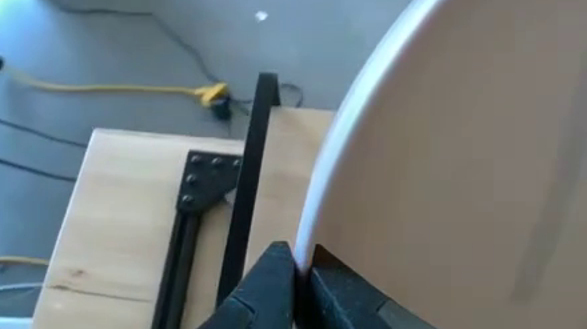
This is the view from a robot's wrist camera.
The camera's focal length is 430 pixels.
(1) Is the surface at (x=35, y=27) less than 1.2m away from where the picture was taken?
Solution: no
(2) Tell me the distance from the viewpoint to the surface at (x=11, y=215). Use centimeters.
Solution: approx. 129.9cm
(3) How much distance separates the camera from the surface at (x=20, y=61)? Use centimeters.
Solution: approx. 162.2cm
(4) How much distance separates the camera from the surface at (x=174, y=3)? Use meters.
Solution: approx. 1.752m
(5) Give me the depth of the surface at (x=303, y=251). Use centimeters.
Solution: approx. 9.4cm
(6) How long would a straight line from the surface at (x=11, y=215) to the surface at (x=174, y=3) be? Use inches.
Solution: approx. 40.1in
